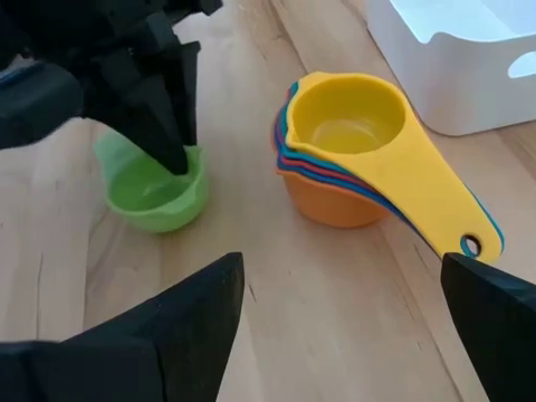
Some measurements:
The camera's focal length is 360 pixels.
Operator: how far is the yellow cup at pixel (353,123) away from the gripper tips
A: 10.9 in
B: 5.0 in
C: 7.4 in
D: 3.4 in
Robot: B: 5.0 in
